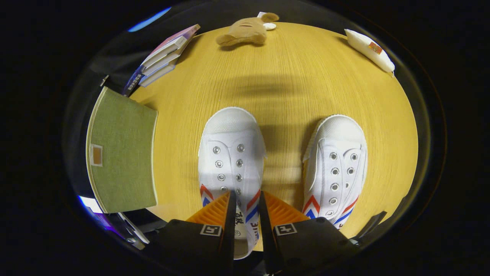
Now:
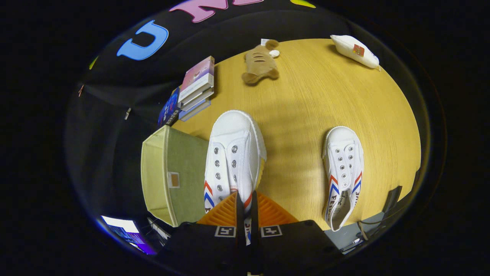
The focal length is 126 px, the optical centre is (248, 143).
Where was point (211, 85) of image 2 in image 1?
[177, 47]
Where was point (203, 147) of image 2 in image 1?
[143, 116]
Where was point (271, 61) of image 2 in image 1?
[260, 28]
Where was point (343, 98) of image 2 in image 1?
[347, 83]
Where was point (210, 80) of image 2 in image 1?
[179, 42]
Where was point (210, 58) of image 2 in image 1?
[195, 26]
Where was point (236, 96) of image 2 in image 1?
[203, 59]
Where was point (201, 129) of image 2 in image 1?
[153, 96]
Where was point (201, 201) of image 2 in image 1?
[129, 188]
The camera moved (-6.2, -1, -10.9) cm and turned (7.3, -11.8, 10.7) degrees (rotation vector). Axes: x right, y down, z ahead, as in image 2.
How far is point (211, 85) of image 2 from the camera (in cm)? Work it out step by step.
In image 1: (177, 47)
Lens distortion: too large to triangulate
Depth ≈ 37.1 cm
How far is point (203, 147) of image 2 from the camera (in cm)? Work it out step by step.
In image 1: (143, 116)
Lens distortion: too large to triangulate
Depth ≈ 35.2 cm
